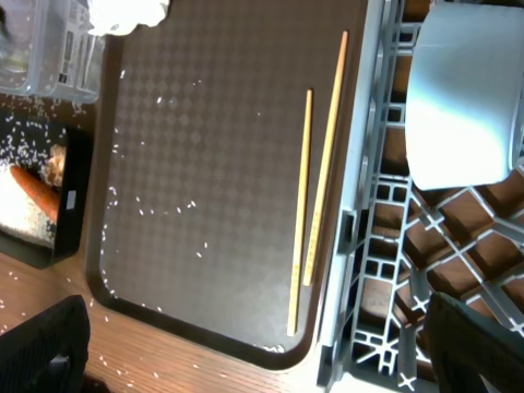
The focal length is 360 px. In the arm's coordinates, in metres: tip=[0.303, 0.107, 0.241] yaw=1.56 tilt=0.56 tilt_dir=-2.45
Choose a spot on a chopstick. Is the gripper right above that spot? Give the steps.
Chopstick: pixel (331, 131)
Going straight down, the gripper lands at: (349, 244)
Offset right in the image ≈ -0.029 m
Offset up in the image ≈ 0.092 m
Image right, in the arm's axes = (cos(yaw), sin(yaw)) = (cos(1.56), sin(1.56)) = (0.011, 1.000)
Image up, in the arm's axes = (-sin(yaw), cos(yaw)) = (-1.000, 0.011)
Move = offset right · image right + offset up · image up = -0.029 · (0.011, 1.000) + 0.092 · (-1.000, 0.011) = (-0.092, -0.028) m
Goal = tip + move = (0.303, 0.107) + (-0.092, -0.028) = (0.211, 0.079) m
Distance to move = √((-0.092)² + (-0.028)²) = 0.096 m
Lined up (within 0.02 m)? 0.096 ≥ 0.02, so no
